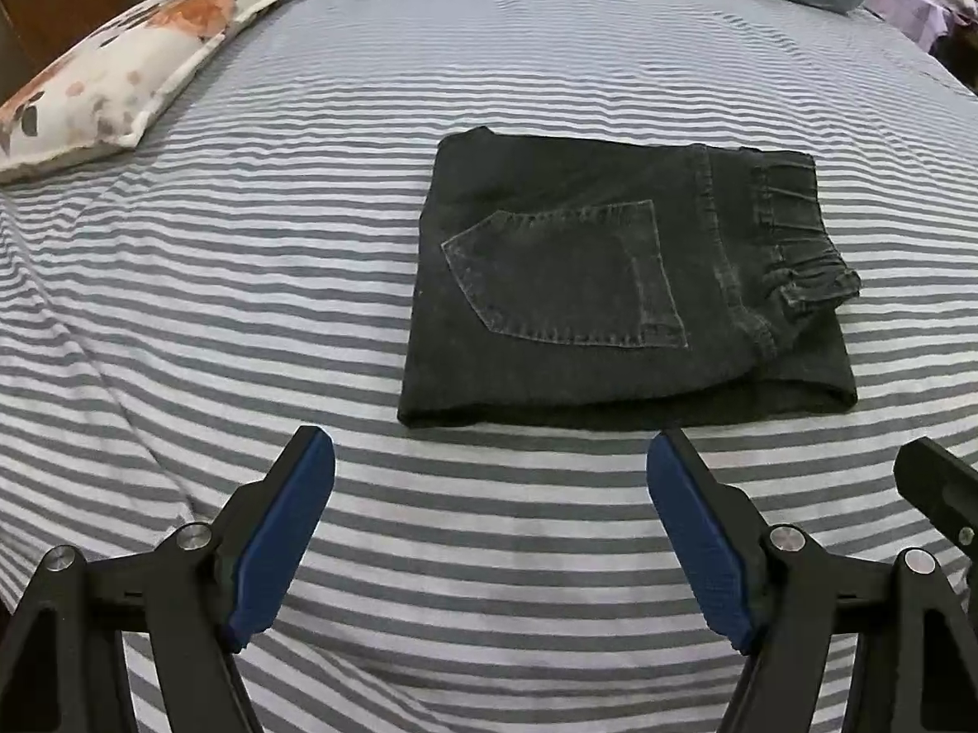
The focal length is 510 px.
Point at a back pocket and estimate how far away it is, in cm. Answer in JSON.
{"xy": [575, 277], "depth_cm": 30.2}
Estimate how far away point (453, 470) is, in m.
0.235
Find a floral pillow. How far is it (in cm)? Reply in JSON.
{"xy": [97, 98], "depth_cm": 42.1}
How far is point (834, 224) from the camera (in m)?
0.347
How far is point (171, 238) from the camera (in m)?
0.360
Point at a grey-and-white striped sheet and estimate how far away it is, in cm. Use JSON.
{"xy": [111, 344], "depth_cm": 28.9}
